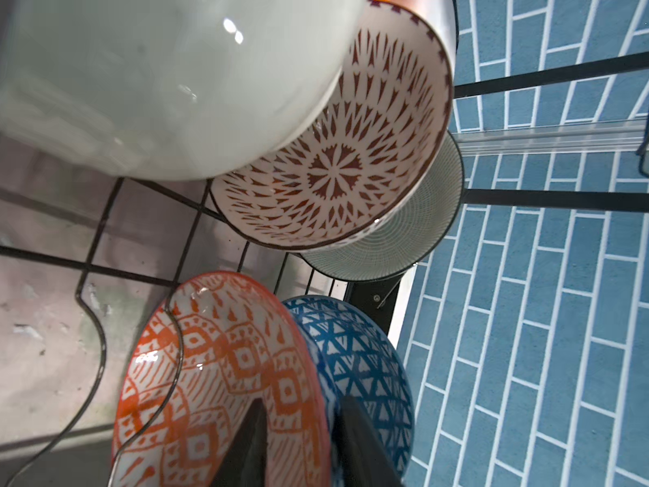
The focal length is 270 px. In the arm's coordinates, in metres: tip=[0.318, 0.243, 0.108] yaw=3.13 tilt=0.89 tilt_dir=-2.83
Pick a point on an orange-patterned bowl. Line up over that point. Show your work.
Orange-patterned bowl: at (206, 370)
Going straight down, the gripper lands at: (206, 344)
Gap right in the picture: about -0.001 m
Gap up in the picture: about -0.013 m
Picture right, in the arm's axes = (cos(yaw), sin(yaw)) = (cos(3.13), sin(3.13)) = (-1.000, 0.012)
Picture up, in the arm's axes = (-sin(yaw), cos(yaw)) = (-0.012, -1.000)
Move = gap right * picture right + gap up * picture up = -0.001 * (-1.000, 0.012) + (-0.013) * (-0.012, -1.000) = (0.001, 0.013) m
New position = tip + move = (0.318, 0.243) + (0.001, 0.013) = (0.319, 0.256) m
Distance to move = sqrt(0.001^2 + 0.013^2) = 0.013 m
Lined up before moving (within 0.02 m)? 0.013 < 0.02, so yes
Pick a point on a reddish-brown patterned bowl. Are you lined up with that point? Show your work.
Reddish-brown patterned bowl: at (338, 169)
Going straight down, the gripper lands at: (206, 344)
Gap right in the picture: about 0.079 m
Gap up in the picture: about 0.080 m
Picture right, in the arm's axes = (cos(yaw), sin(yaw)) = (cos(3.13), sin(3.13)) = (-1.000, 0.012)
Picture up, in the arm's axes = (-sin(yaw), cos(yaw)) = (-0.012, -1.000)
Move = gap right * picture right + gap up * picture up = 0.079 * (-1.000, 0.012) + 0.080 * (-0.012, -1.000) = (-0.080, -0.079) m
New position = tip + move = (0.318, 0.243) + (-0.080, -0.079) = (0.238, 0.164) m
Distance to move = sqrt((-0.080)^2 + (-0.079)^2) = 0.112 m
Lined up (within 0.02 m)? 0.112 >= 0.02, so no
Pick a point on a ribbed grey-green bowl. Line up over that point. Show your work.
Ribbed grey-green bowl: at (401, 236)
Going straight down, the gripper lands at: (206, 344)
Gap right in the picture: about 0.110 m
Gap up in the picture: about 0.042 m
Picture right, in the arm's axes = (cos(yaw), sin(yaw)) = (cos(3.13), sin(3.13)) = (-1.000, 0.012)
Picture up, in the arm's axes = (-sin(yaw), cos(yaw)) = (-0.012, -1.000)
Move = gap right * picture right + gap up * picture up = 0.110 * (-1.000, 0.012) + 0.042 * (-0.012, -1.000) = (-0.111, -0.041) m
New position = tip + move = (0.318, 0.243) + (-0.111, -0.041) = (0.207, 0.202) m
Distance to move = sqrt((-0.111)^2 + (-0.041)^2) = 0.118 m
Lined up before moving (within 0.02 m)? 0.118 >= 0.02, so no
